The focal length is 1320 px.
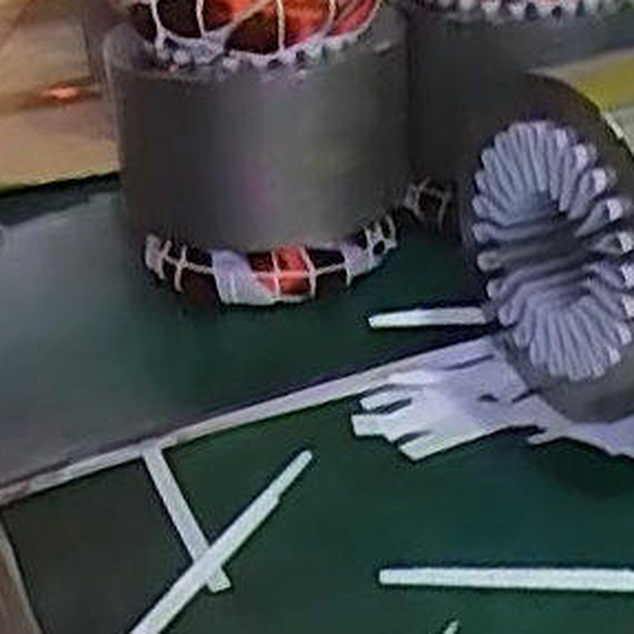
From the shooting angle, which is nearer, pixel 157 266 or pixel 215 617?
pixel 215 617

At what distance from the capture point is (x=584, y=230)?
1.803 ft

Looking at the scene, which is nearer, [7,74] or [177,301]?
[177,301]

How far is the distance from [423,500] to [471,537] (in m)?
0.034

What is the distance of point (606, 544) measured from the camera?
523mm

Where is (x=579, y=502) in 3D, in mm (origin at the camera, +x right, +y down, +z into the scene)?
(108, 76, 550)

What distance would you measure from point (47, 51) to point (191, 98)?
424 mm

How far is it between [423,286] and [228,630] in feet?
0.798

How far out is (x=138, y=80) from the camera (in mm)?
624

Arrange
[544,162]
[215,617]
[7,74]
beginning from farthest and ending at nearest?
[7,74] > [544,162] > [215,617]

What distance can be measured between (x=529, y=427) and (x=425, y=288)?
0.112 metres

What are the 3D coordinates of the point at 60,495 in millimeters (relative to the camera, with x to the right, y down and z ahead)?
(-111, 77, 570)

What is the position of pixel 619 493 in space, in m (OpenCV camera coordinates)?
(0.126, 0.074, 0.559)

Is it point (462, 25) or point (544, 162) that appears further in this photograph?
point (462, 25)

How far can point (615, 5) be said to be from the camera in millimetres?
709

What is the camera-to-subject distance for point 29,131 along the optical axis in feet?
3.157

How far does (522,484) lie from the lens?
0.559 metres

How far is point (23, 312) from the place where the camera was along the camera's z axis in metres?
0.718

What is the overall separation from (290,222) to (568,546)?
8.83 inches

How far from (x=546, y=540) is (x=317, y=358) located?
5.82 inches

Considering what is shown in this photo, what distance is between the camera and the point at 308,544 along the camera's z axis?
53.8 centimetres

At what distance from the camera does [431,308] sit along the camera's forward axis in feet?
2.108

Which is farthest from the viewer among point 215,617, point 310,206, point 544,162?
point 310,206
